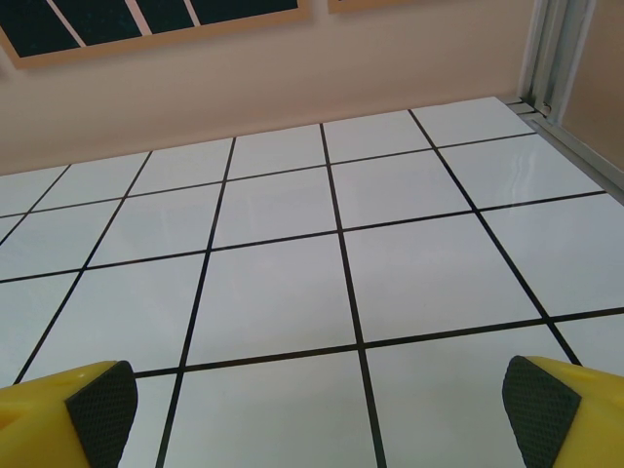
<question>What depth would a depth sensor at the camera report for the surface at (58, 93)?</question>
<answer>17.2 in, roughly.</answer>
<question>What's the depth of the surface at (462, 109) in this frame?</question>
<answer>16.3 in, roughly.</answer>
<question>How far back from the lens is the surface at (244, 57)?</question>
<answer>The camera is 16.8 in from the surface at (244, 57).</answer>
<question>does the camera sit more than 6 in from the surface at (540, 335)
Reply YES or NO.</question>
<answer>YES</answer>
<question>Quick one: depth of the surface at (534, 148)?</question>
<answer>Maybe 13.2 in.</answer>
